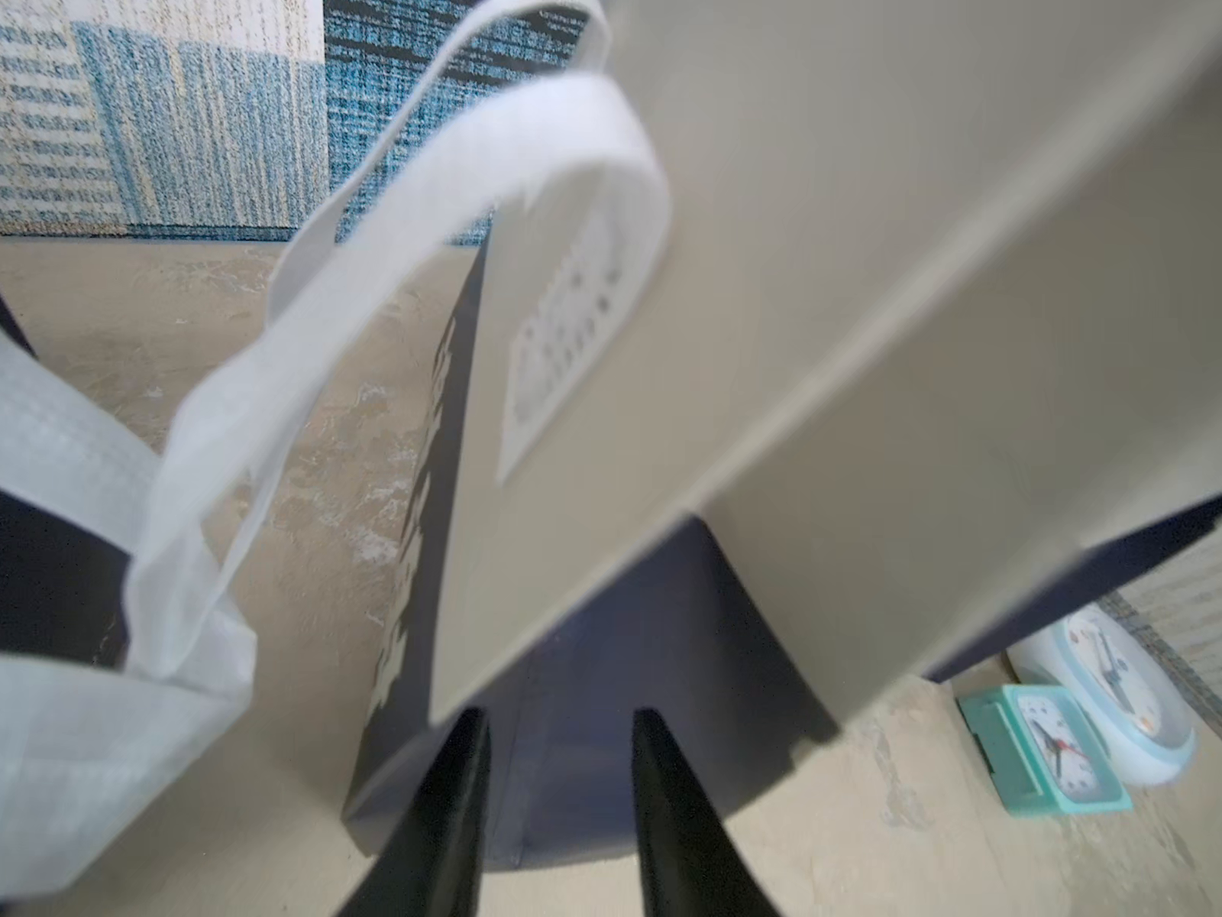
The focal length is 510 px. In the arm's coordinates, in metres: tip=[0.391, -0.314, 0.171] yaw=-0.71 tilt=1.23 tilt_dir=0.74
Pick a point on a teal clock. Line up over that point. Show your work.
Teal clock: at (1048, 746)
Where the gripper would land: (449, 850)
Error right in the picture ≈ 0.332 m
Error up in the picture ≈ 0.052 m
Picture right, in the arm's axes = (cos(yaw), sin(yaw)) = (cos(-0.71), sin(-0.71)) = (0.758, -0.652)
Picture up, in the arm's axes = (-sin(yaw), cos(yaw)) = (0.652, 0.758)
Move = error right × picture right + error up × picture up = 0.332 × (0.758, -0.652) + 0.052 × (0.652, 0.758) = (0.286, -0.177) m
New position = tip + move = (0.391, -0.314) + (0.286, -0.177) = (0.677, -0.491) m
Length of the move = √(0.286² + (-0.177)²) = 0.336 m
Lined up already (within 0.02 m)? 0.336 ≥ 0.02, so no
